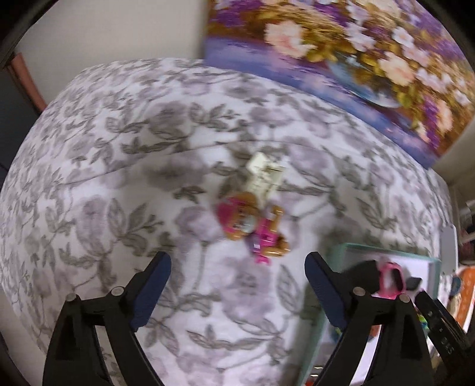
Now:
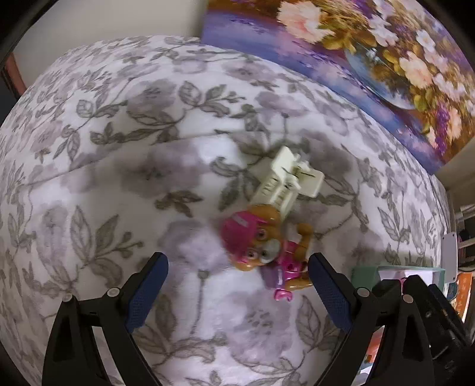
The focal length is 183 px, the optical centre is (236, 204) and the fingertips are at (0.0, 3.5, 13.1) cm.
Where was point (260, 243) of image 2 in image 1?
[242, 217]
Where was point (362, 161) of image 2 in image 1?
[340, 158]
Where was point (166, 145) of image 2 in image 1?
[180, 154]
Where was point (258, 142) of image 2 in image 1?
[246, 149]
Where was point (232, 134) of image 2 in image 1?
[228, 144]
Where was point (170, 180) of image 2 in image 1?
[183, 179]
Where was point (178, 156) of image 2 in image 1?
[189, 162]
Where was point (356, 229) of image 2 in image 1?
[332, 215]
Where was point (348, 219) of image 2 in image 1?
[323, 206]
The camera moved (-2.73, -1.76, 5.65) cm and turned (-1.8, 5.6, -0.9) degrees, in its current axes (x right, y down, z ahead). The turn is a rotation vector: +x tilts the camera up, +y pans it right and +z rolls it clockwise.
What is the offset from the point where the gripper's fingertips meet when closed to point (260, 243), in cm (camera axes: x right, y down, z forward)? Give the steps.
Same point in image 1: (242, 217)
Lens distortion: small
With the camera's turn undone = (242, 217) rotated by (1.8, -5.6, 0.9) degrees = (224, 211)
Shift in x = 224 - 260 = -36 px
Pixels from centre = 224 - 236 = -12 px
Depth = (focal length * move right - pixels from centre * move ahead) / shift = (183 * (-2.73) - (-12) * 5.65) / (-36) = (-499.59 - (-67.8)) / (-36) = -431.79 / (-36) = 12.0 cm
Right of the camera = (x - centre x) * depth / focal length = (260 - 236) * 12.0 / 183 = 1.6 cm
Down from the camera = (y - centre y) * depth / focal length = (243 - 204) * 12.0 / 183 = 2.6 cm
From the fingertips = (right, down, depth) - fingertips = (1.6, 2.6, 12.0) - (0.0, 3.5, 13.1) = (1.6, -0.9, -1.1) cm
If I closed now, would that point be between the fingertips? maybe
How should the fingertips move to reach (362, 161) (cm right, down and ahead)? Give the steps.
Same point in image 1: (340, 158)
Lens distortion: too large to triangulate
Depth by eye ≈ 17.7 cm
Right of the camera ≈ 15.0 cm
Down from the camera ≈ -5.2 cm
From the fingertips = (right, down, depth) - fingertips = (15.0, -5.2, 17.7) - (0.0, 3.5, 13.1) = (15.0, -8.7, 4.6) cm
If I closed now, would that point be between the fingertips? no
